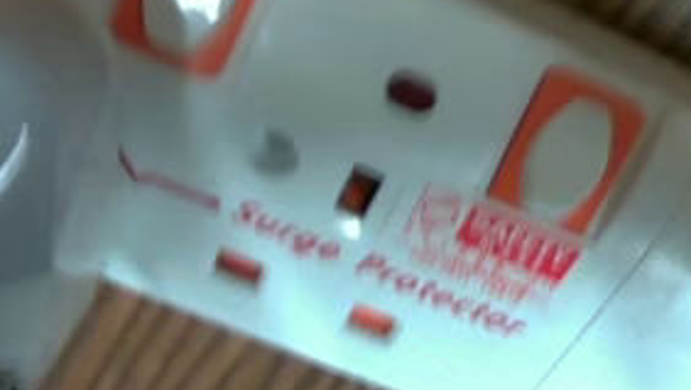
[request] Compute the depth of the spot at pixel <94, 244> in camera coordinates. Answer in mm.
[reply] 114 millimetres
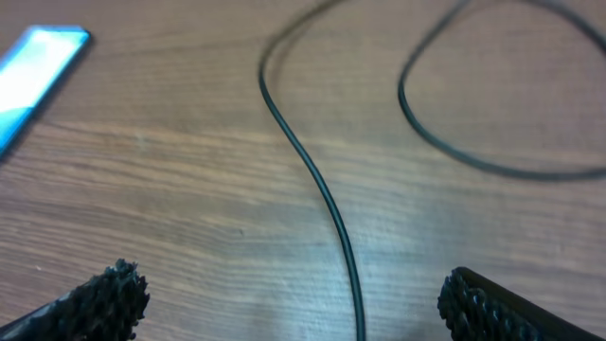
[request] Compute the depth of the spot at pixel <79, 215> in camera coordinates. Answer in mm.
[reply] 222 millimetres
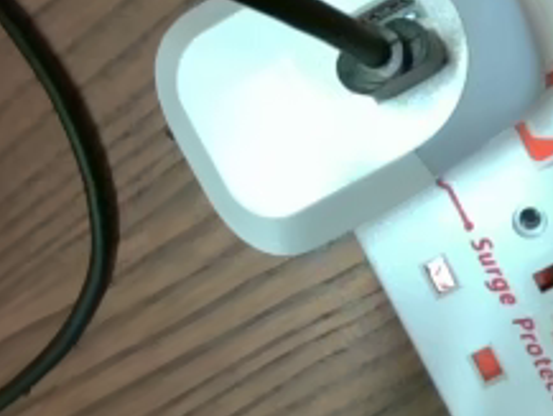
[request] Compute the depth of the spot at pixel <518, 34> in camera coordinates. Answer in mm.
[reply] 146 millimetres
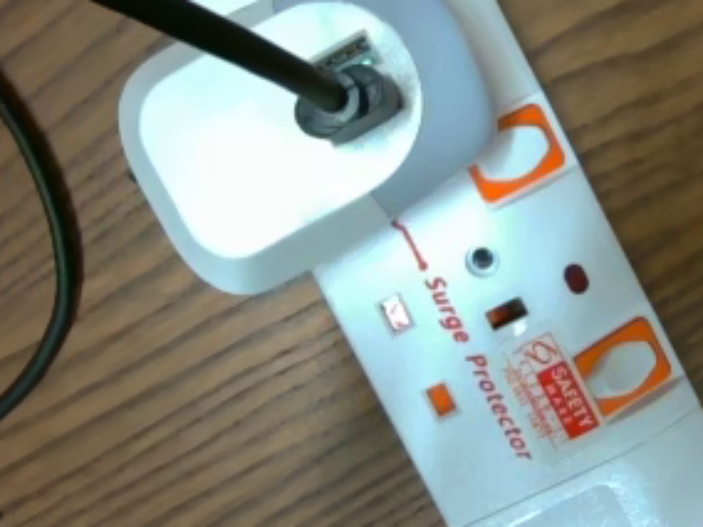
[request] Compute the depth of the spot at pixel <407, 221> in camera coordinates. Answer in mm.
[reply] 177 millimetres
